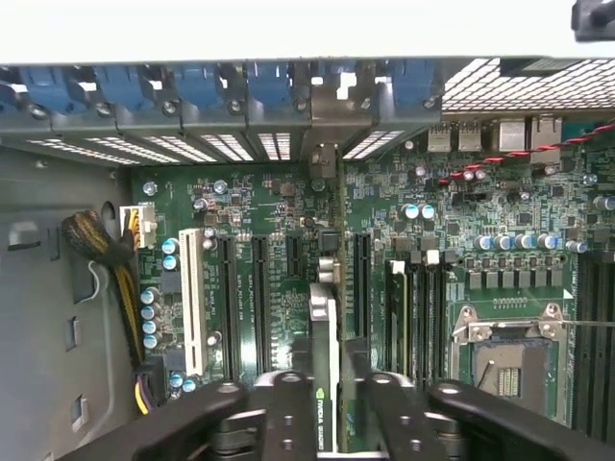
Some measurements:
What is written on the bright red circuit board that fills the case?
The circuit board is green, not red.

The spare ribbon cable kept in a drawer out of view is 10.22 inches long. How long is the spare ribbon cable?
10.22 inches

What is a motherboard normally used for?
It connects a computer's parts so they can work together.

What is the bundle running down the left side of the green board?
It is a bundle of cables, mostly black with some yellow.

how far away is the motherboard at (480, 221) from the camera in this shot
0.235 m

